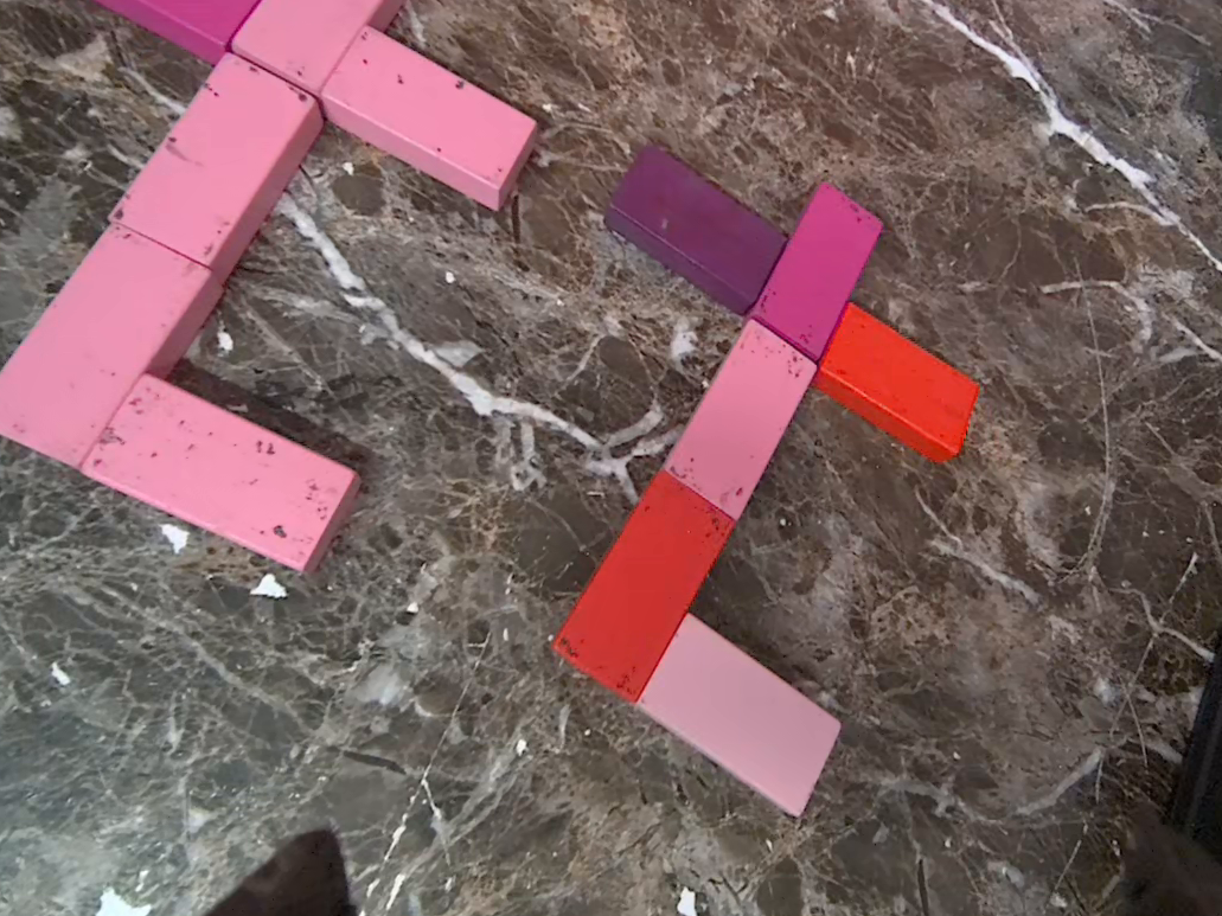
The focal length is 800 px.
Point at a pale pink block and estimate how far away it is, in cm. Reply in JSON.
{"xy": [721, 702], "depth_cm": 24.4}
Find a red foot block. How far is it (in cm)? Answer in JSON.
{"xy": [634, 603], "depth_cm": 24.4}
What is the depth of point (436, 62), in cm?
28.1
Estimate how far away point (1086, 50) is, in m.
0.383
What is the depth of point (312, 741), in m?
0.222
